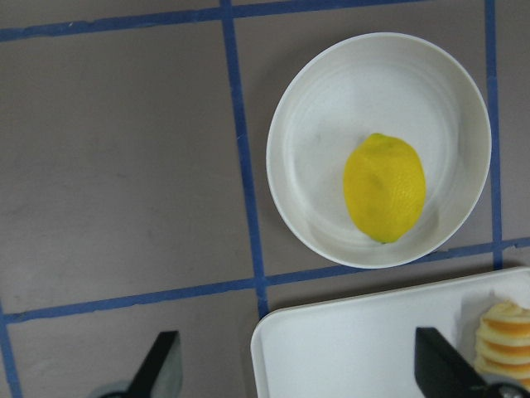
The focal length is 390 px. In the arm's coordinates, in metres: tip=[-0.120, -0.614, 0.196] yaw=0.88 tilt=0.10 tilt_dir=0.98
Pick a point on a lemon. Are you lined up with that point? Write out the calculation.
Lemon: at (385, 188)
Where the gripper would land: (259, 240)
Gap right in the image ≈ 0.091 m
Gap up in the image ≈ 0.050 m
Image right, in the arm's axes = (cos(yaw), sin(yaw)) = (cos(0.88), sin(0.88)) = (0.637, 0.771)
Image up, in the arm's axes = (-sin(yaw), cos(yaw)) = (-0.771, 0.637)
Move = gap right × image right + gap up × image up = 0.091 × (0.637, 0.771) + 0.050 × (-0.771, 0.637) = (0.019, 0.102) m
Goal = tip + move = (-0.120, -0.614) + (0.019, 0.102) = (-0.101, -0.512) m
Distance to move = √(0.019² + 0.102²) = 0.104 m
Lined up (within 0.02 m)? 0.104 ≥ 0.02, so no
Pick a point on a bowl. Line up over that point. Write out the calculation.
Bowl: at (392, 84)
Where the gripper would land: (259, 240)
Gap right in the image ≈ 0.120 m
Gap up in the image ≈ 0.137 m
Image right, in the arm's axes = (cos(yaw), sin(yaw)) = (cos(0.88), sin(0.88)) = (0.637, 0.771)
Image up, in the arm's axes = (-sin(yaw), cos(yaw)) = (-0.771, 0.637)
Move = gap right × image right + gap up × image up = 0.120 × (0.637, 0.771) + 0.137 × (-0.771, 0.637) = (-0.029, 0.180) m
Goal = tip + move = (-0.120, -0.614) + (-0.029, 0.180) = (-0.149, -0.434) m
Distance to move = √((-0.029)² + 0.180²) = 0.182 m
Lined up before the move (within 0.02 m)? 0.182 ≥ 0.02, so no
